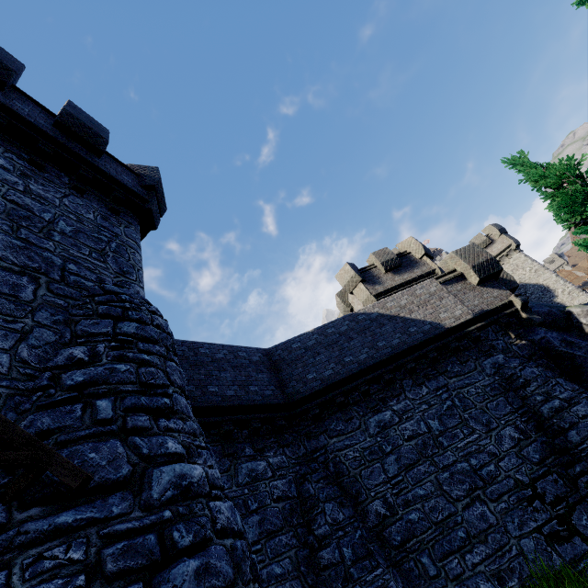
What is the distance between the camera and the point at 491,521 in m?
8.14

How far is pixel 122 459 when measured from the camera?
363 centimetres

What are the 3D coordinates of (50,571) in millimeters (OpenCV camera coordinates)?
(-2152, 2444, 2594)

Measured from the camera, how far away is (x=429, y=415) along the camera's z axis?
1015 centimetres

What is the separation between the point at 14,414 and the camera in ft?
12.3

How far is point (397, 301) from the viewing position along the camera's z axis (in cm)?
1296

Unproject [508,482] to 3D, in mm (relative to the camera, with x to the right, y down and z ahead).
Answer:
(6311, 5554, 8648)

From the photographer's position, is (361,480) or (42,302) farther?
(361,480)

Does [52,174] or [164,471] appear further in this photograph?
[52,174]

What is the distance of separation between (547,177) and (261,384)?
500 inches

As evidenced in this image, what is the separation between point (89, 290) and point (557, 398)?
13494 millimetres

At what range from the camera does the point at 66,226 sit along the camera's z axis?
22.8 feet

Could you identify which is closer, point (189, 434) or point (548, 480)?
point (189, 434)

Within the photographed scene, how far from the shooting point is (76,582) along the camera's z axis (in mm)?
2537

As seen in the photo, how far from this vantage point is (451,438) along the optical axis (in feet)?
31.5

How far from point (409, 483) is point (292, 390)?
4622 millimetres

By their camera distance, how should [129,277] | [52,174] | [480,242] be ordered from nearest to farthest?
[129,277]
[52,174]
[480,242]

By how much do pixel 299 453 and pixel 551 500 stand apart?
7.22 m

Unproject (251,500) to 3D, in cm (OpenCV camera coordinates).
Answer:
(-113, 544, 776)

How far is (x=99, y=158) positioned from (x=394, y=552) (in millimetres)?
14802

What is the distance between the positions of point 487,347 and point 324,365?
248 inches

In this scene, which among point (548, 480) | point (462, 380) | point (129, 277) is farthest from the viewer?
point (462, 380)

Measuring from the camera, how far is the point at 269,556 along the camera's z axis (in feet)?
23.0
